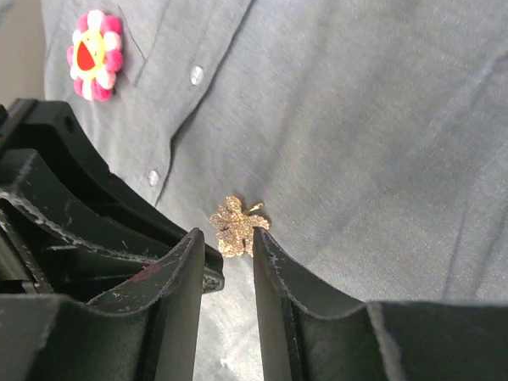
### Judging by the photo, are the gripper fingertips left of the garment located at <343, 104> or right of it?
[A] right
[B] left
B

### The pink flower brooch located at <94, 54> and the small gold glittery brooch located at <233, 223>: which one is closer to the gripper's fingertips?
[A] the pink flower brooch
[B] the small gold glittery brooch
B

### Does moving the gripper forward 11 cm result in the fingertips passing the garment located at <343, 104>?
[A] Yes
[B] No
A

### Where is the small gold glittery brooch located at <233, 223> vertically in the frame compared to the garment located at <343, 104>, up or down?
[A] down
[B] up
A

